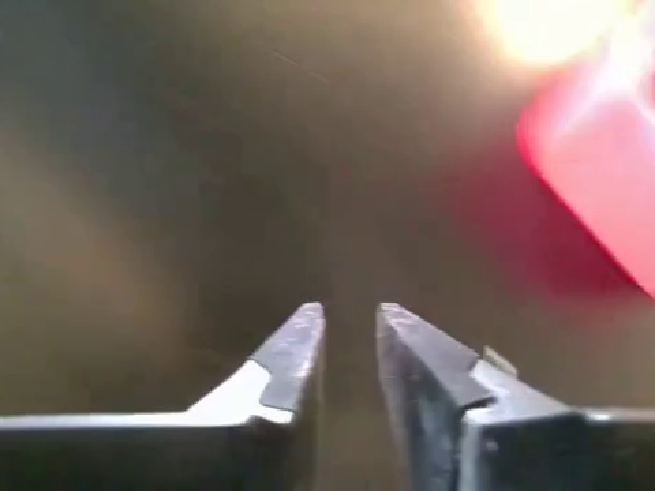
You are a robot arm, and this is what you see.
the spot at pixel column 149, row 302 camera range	6.8 in
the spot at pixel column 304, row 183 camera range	7.7 in
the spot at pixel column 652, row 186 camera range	6.9 in
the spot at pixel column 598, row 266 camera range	8.8 in
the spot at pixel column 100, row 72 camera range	7.2 in
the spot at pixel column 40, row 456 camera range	1.3 in
